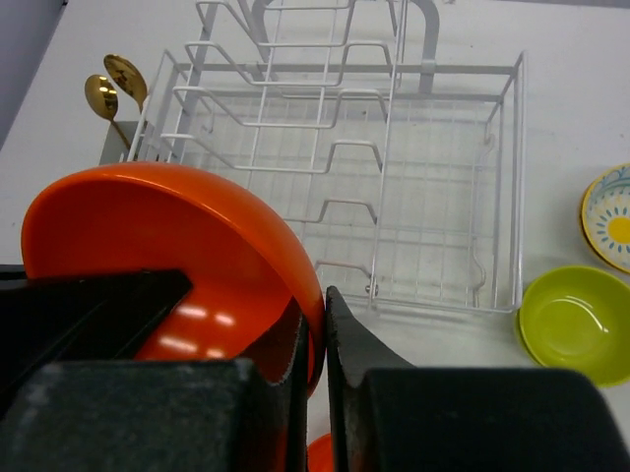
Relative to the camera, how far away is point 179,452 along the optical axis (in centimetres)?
2.9

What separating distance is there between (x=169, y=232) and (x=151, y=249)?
13 millimetres

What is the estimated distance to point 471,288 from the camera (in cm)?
45.9

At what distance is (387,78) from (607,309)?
39.3 centimetres

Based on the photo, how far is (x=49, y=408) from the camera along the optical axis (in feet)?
0.10

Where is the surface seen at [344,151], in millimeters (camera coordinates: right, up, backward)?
(29, 123, -527)

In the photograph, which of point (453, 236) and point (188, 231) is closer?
point (188, 231)

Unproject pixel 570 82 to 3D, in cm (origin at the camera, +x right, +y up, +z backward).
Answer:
(32.8, 21.2, -50.7)

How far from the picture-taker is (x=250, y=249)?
161 millimetres

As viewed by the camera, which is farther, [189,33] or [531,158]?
[189,33]

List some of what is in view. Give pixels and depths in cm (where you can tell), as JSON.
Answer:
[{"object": "lime-green bowl", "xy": [574, 324], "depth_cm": 40.8}, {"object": "patterned bowl", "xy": [611, 217], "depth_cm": 43.5}, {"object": "dish rack", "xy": [516, 197]}]

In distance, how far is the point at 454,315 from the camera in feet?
1.49

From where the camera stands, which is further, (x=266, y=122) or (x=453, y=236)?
(x=266, y=122)

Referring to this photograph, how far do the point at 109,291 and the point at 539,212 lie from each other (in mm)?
476

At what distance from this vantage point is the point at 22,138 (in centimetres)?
61.2

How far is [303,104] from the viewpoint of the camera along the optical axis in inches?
21.83

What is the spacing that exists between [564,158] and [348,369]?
0.52 meters

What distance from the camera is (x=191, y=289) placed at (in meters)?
0.18
